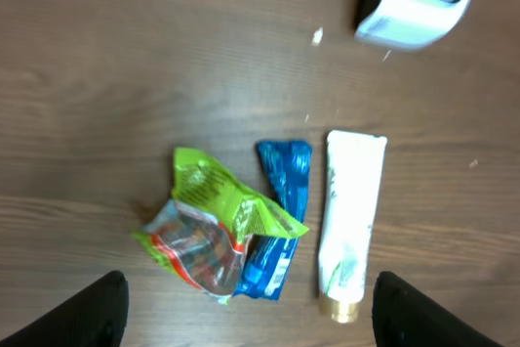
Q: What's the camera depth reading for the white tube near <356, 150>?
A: Roughly 36.5 centimeters.
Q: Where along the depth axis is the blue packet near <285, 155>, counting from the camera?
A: Roughly 34.0 centimeters.
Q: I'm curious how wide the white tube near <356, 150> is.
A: Roughly 5.4 centimeters.
